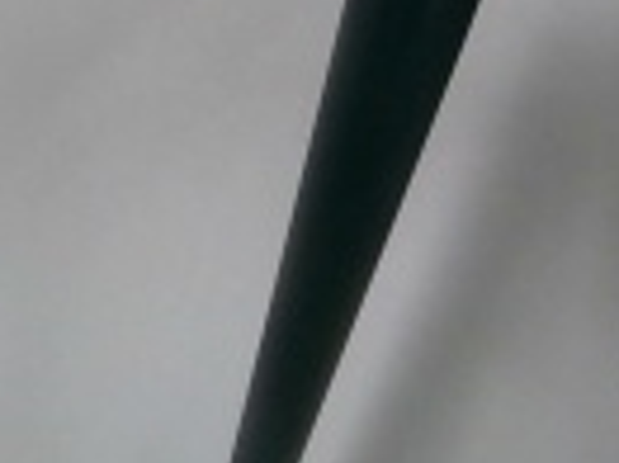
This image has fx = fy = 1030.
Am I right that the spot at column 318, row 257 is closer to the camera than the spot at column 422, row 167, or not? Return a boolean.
True
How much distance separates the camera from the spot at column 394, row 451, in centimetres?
23.6 centimetres
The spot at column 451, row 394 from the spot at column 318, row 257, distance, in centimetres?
11.7 centimetres
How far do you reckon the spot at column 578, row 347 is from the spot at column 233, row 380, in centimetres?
9.1 centimetres
